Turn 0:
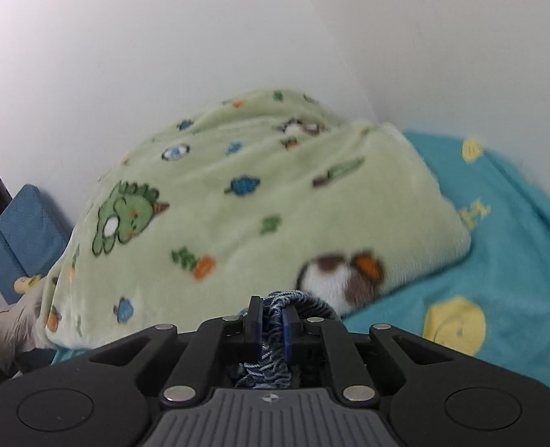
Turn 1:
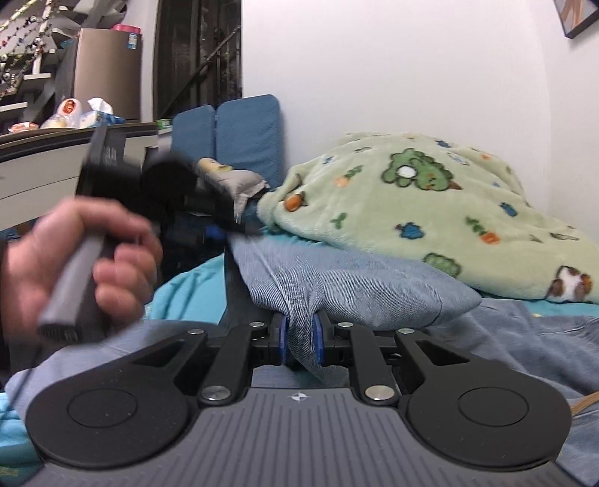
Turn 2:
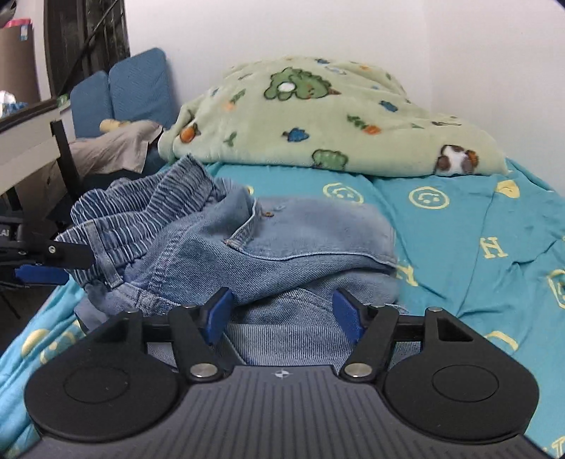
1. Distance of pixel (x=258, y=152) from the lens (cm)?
56.4
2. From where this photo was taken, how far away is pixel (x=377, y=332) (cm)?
7.3
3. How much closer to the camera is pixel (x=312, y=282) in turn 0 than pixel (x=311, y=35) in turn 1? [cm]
73.8
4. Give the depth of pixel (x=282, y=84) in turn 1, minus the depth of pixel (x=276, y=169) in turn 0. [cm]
65.3
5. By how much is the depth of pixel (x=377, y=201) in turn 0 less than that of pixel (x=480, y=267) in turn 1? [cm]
10.4
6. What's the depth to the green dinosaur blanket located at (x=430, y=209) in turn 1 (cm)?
53.5
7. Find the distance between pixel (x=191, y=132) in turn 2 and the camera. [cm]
62.9
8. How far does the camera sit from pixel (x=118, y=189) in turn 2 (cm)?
18.5
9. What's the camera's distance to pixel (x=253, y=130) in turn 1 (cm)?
120.5
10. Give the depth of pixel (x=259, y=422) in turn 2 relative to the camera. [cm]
4.0
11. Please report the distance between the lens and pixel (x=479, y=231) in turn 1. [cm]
47.5
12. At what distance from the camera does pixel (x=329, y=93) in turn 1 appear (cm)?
110.0
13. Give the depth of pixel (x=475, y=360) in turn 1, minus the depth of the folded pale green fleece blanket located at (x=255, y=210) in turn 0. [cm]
-38.5
